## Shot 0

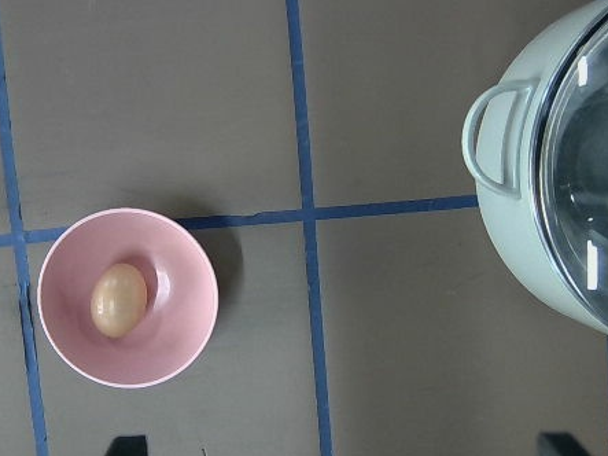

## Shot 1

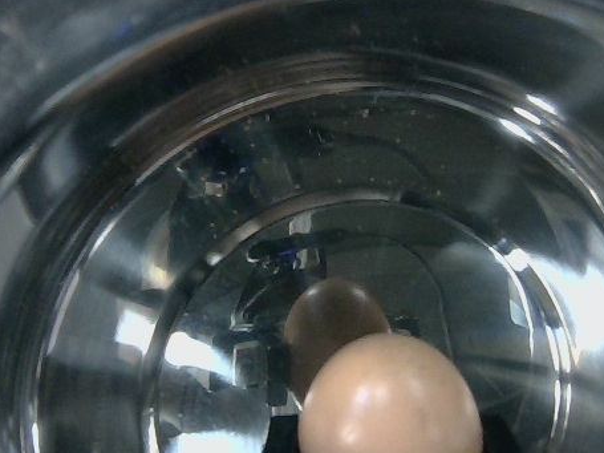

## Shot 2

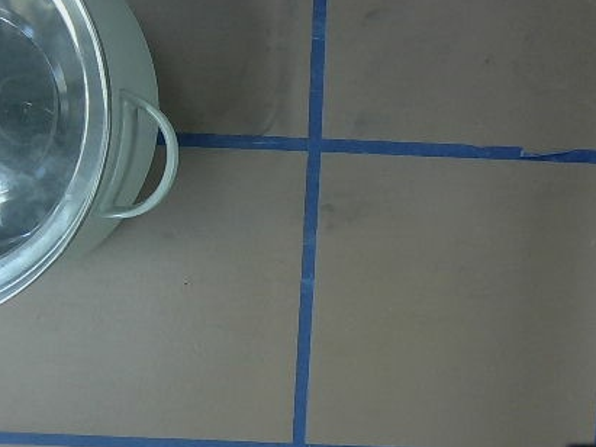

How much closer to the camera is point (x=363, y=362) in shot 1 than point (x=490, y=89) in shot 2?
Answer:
355 mm.
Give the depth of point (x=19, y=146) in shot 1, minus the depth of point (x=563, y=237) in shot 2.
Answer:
-393 mm.
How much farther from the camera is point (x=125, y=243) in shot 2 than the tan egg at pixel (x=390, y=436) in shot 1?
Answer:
384 mm.
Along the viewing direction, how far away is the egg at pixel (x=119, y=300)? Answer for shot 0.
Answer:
488 mm.
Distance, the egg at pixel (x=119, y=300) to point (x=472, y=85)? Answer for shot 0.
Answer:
325 mm.
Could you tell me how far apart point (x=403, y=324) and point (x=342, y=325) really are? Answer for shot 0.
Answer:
49 mm.
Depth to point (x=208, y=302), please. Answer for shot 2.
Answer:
513 mm.
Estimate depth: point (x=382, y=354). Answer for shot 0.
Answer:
527 mm.
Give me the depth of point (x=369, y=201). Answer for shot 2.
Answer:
501 mm.
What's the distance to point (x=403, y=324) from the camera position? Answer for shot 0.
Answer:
524 mm.
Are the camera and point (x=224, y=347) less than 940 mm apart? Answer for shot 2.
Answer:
Yep.
